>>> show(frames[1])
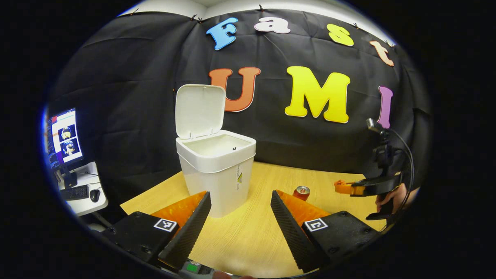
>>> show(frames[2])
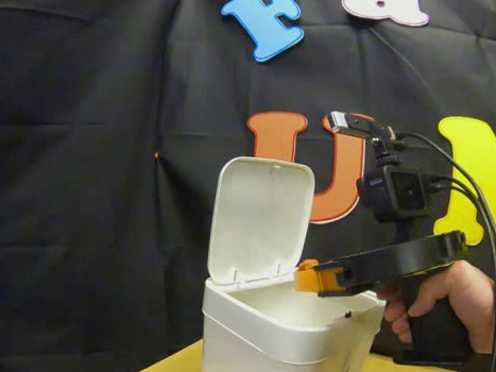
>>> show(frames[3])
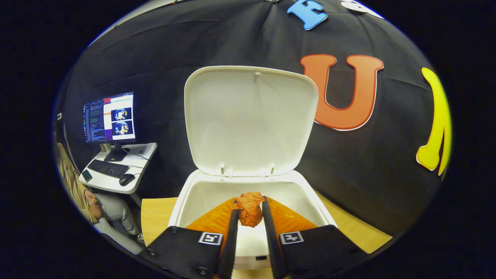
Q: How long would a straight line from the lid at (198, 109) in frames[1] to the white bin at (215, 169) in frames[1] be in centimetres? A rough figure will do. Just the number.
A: 23
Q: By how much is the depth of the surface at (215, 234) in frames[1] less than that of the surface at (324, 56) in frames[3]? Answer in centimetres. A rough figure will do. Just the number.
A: 5
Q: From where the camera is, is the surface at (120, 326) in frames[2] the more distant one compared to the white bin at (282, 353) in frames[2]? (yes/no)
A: yes
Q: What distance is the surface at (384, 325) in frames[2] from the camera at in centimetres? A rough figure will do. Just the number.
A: 68
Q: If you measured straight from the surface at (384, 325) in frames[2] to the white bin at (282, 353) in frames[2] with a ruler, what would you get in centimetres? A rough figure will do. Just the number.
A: 51
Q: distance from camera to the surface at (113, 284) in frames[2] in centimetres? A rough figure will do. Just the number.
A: 82
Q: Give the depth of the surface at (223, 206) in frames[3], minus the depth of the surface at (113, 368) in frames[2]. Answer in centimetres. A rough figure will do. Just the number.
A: -68
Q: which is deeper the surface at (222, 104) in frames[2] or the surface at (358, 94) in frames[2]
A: surface at (222, 104) in frames[2]
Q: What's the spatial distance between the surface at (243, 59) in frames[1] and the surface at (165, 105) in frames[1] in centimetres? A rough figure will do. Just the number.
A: 57
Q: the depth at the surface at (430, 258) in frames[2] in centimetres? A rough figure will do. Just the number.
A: 21
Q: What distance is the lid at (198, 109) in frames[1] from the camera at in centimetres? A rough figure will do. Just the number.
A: 39
